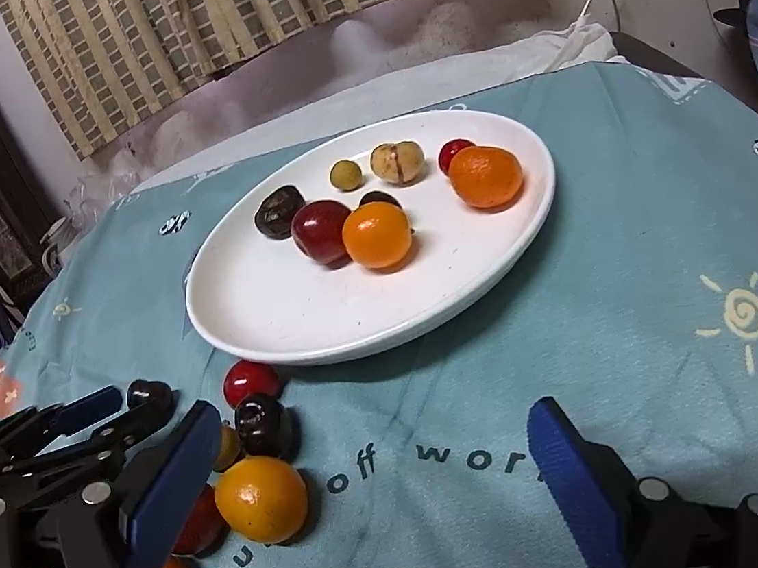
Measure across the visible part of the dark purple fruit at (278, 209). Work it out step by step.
Physical span ≈ 4.5 cm
Edges: (267, 236), (290, 185)
Span in the image = √((290 - 267)² + (236 - 185)²) = 56 px
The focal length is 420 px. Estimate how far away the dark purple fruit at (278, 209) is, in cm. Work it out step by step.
Depth = focal length · physical span / span in the image = 420 · 4.5 / 56 = 33.8 cm
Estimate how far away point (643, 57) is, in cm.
35.5
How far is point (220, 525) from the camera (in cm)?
16.0
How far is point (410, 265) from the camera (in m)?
0.246
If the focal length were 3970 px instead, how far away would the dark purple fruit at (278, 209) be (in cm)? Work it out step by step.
Depth = focal length · physical span / span in the image = 3970 · 4.5 / 56 = 319.0 cm
